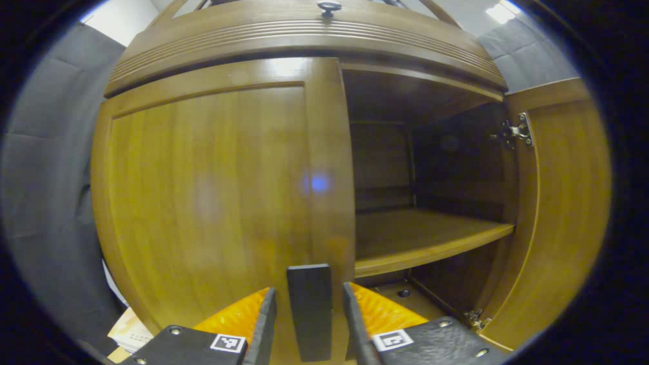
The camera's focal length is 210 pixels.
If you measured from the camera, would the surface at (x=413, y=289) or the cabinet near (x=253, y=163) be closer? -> The closer one is the cabinet near (x=253, y=163).
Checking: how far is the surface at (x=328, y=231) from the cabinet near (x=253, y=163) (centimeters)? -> They're about 9.0cm apart.
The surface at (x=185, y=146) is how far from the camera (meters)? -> I'd estimate 0.147m.
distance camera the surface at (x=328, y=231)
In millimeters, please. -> 170mm.
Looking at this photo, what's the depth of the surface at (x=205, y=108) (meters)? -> I'd estimate 0.150m.
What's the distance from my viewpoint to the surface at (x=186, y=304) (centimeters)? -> The camera is 14.2cm from the surface at (x=186, y=304).
